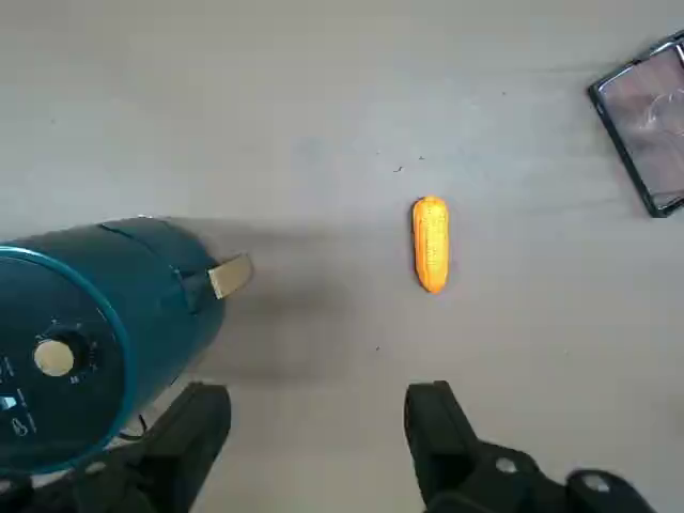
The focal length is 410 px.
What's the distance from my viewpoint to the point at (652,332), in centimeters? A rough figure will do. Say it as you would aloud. Sixty-one centimetres
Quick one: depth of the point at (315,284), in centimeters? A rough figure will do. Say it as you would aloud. Sixty-one centimetres
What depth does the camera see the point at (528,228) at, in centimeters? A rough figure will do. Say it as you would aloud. Fifty-nine centimetres
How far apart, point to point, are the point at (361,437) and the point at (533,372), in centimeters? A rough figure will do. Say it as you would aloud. Twenty-eight centimetres
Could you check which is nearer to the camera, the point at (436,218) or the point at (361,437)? The point at (436,218)
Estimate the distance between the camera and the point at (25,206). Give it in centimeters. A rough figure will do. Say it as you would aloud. Fifty-nine centimetres
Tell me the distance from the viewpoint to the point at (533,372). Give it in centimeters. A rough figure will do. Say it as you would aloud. Sixty-two centimetres
